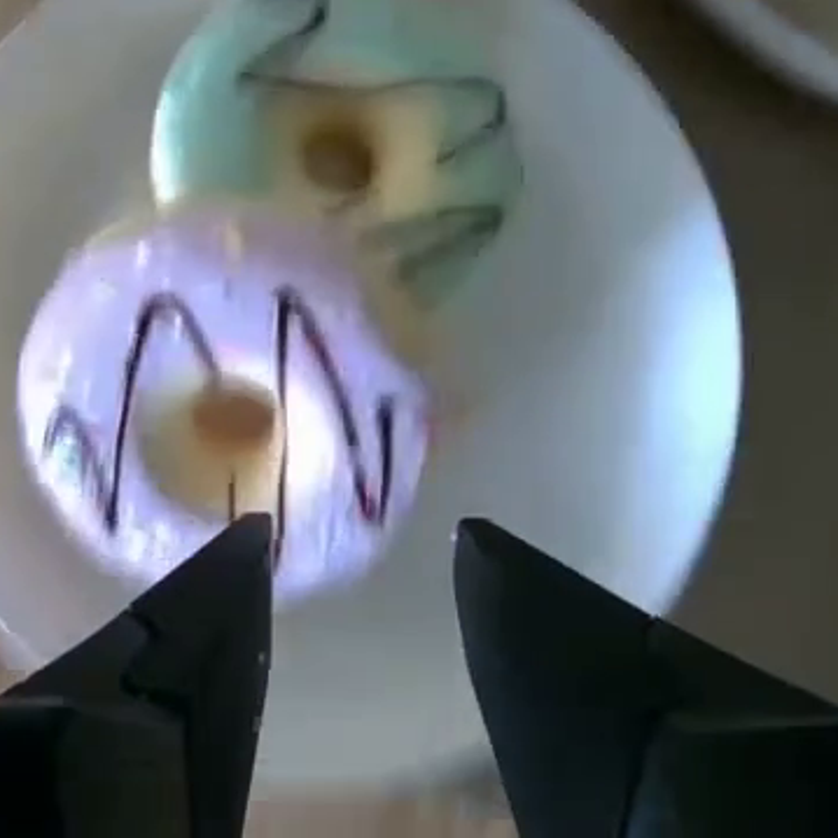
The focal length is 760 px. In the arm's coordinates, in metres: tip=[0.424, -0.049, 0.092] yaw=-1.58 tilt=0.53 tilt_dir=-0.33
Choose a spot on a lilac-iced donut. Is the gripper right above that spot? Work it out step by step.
Lilac-iced donut: pixel (225, 419)
Where the gripper would land: (340, 553)
Gap right in the image: about -0.021 m
Gap up in the image: about 0.024 m
Image right, in the arm's axes = (cos(yaw), sin(yaw)) = (cos(-1.58), sin(-1.58)) = (-0.009, -1.000)
Image up, in the arm's axes = (-sin(yaw), cos(yaw)) = (1.000, -0.009)
Move = gap right * image right + gap up * image up = -0.021 * (-0.009, -1.000) + 0.024 * (1.000, -0.009) = (0.024, 0.021) m
New position = tip + move = (0.424, -0.049) + (0.024, 0.021) = (0.448, -0.028) m
Distance to move = sqrt(0.024^2 + 0.021^2) = 0.032 m
Lined up (within 0.02 m)? 0.032 >= 0.02, so no
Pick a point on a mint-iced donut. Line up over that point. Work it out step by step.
Mint-iced donut: pixel (330, 141)
Where the gripper would land: (340, 553)
Gap right in the image: about 0.002 m
Gap up in the image: about 0.089 m
Image right, in the arm's axes = (cos(yaw), sin(yaw)) = (cos(-1.58), sin(-1.58)) = (-0.009, -1.000)
Image up, in the arm's axes = (-sin(yaw), cos(yaw)) = (1.000, -0.009)
Move = gap right * image right + gap up * image up = 0.002 * (-0.009, -1.000) + 0.089 * (1.000, -0.009) = (0.089, -0.003) m
New position = tip + move = (0.424, -0.049) + (0.089, -0.003) = (0.513, -0.052) m
Distance to move = sqrt(0.089^2 + (-0.003)^2) = 0.089 m
Lined up already (within 0.02 m)? 0.089 >= 0.02, so no
